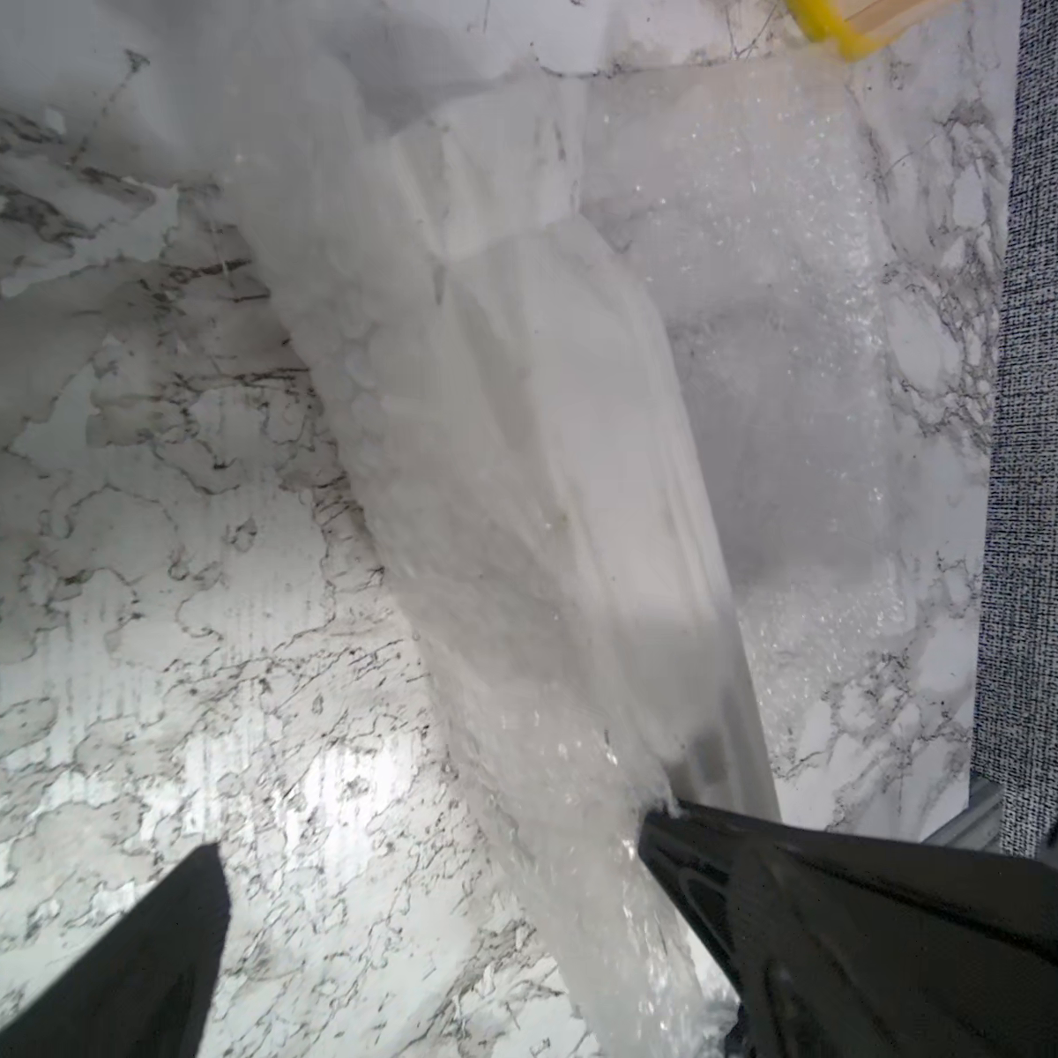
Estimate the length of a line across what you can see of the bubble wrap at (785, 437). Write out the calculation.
Physical span ≈ 31.6 cm
Endpoints: (695, 68), (844, 678)
Span in pixels = √((844 - 695)² + (678 - 68)²) = 628 px
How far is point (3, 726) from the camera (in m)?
0.139
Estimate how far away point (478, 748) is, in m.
0.198
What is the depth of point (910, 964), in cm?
9.2
